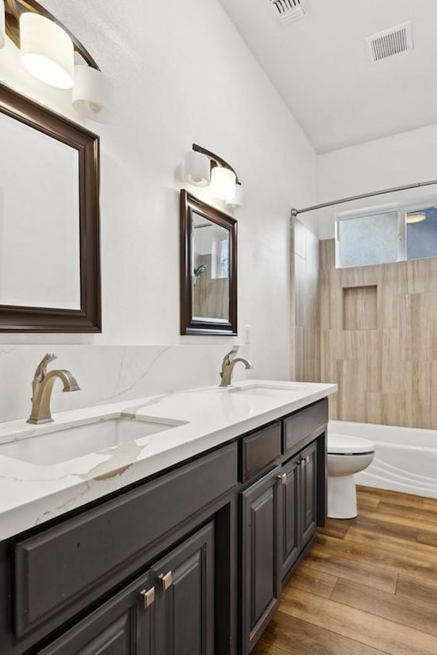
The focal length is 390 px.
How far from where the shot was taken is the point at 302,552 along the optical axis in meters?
1.69

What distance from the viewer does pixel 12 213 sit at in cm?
111

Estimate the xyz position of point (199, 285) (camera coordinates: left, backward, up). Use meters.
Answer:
(0.09, -1.89, 0.20)

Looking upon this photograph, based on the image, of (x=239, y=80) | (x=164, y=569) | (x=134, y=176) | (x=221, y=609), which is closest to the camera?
(x=164, y=569)

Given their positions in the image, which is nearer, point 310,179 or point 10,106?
point 10,106

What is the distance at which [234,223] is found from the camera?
2.22 metres

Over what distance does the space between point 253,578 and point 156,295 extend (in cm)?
109

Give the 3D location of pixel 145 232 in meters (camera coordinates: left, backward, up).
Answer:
(0.29, -1.59, 0.38)

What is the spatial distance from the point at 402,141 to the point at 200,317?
8.96 feet

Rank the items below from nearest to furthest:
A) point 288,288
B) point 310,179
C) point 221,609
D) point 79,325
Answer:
point 221,609, point 79,325, point 288,288, point 310,179

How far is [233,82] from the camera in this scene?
2343mm

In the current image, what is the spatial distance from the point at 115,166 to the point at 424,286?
277 centimetres

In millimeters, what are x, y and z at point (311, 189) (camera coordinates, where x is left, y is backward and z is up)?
(-834, -3622, 1232)

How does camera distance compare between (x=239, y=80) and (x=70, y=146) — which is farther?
(x=239, y=80)

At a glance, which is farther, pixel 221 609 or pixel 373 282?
pixel 373 282

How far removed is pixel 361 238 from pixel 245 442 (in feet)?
10.0

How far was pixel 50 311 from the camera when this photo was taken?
1.18 m

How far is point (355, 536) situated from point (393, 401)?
155cm

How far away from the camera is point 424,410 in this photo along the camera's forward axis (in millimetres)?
3168

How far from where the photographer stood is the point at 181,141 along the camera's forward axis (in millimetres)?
1848

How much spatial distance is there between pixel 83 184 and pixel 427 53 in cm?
253

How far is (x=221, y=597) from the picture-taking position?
1.04 metres

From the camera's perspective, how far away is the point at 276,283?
279 centimetres
